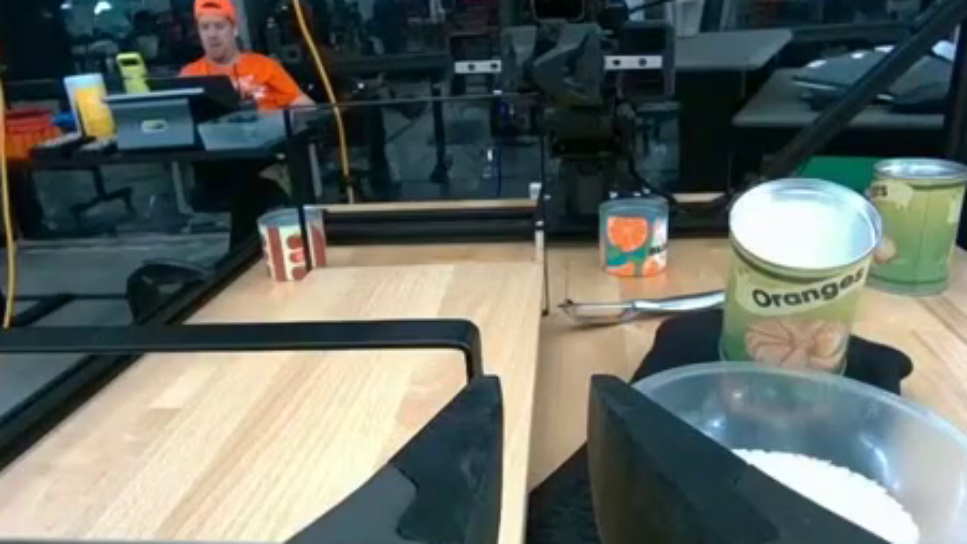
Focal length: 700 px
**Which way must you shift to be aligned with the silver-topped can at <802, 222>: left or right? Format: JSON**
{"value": "right"}

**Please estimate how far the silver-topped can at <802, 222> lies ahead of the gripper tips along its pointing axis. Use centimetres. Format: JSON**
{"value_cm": 23.0}

